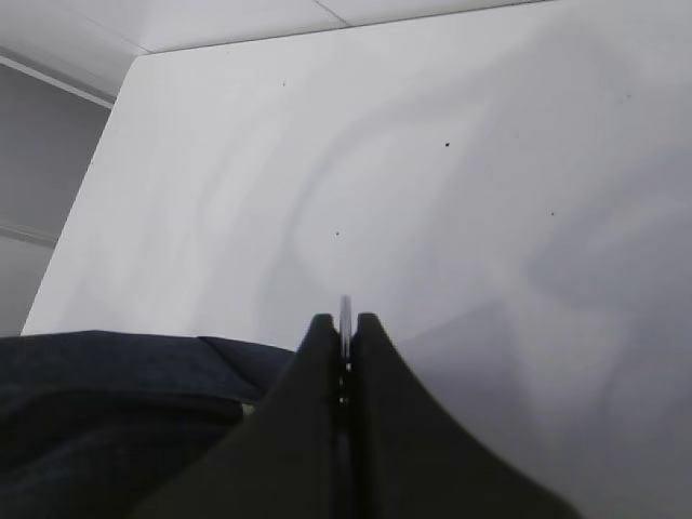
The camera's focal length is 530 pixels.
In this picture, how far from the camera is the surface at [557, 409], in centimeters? 19.5 cm
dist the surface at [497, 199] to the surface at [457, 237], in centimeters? 2.5 cm
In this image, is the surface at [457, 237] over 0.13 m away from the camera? yes
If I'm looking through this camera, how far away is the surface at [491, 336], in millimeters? 221 mm
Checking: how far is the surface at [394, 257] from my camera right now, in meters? 0.267 m
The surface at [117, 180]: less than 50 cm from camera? no
